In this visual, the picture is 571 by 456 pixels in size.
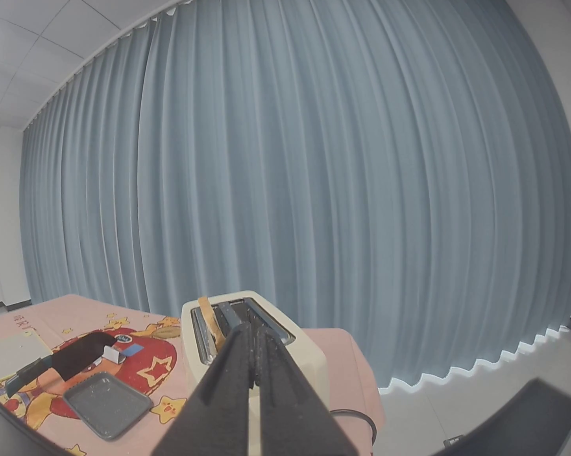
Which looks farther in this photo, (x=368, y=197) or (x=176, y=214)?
(x=176, y=214)

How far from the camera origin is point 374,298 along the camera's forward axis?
97.9 cm

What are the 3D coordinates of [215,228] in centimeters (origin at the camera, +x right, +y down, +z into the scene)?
(-37.1, 0.6, 103.7)

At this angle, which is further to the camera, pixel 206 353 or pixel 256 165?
pixel 256 165

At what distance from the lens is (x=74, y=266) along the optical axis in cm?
125.4

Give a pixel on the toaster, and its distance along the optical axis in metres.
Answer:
(306, 361), 0.166 metres

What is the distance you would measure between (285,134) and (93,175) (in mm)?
1511

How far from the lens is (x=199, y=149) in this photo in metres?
1.01

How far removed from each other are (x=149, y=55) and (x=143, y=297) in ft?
5.77

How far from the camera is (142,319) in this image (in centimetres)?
52.1

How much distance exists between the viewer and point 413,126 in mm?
892

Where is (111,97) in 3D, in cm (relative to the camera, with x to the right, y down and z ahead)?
(-135.6, -105.8, 108.3)

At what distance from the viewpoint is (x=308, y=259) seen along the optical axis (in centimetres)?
98.1

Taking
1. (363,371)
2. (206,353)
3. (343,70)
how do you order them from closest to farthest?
1. (206,353)
2. (363,371)
3. (343,70)

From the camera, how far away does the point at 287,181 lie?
39.50 inches

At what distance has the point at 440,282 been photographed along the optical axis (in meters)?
0.91

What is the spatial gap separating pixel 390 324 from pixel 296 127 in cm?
111.4

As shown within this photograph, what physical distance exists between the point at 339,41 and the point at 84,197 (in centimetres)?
213.6
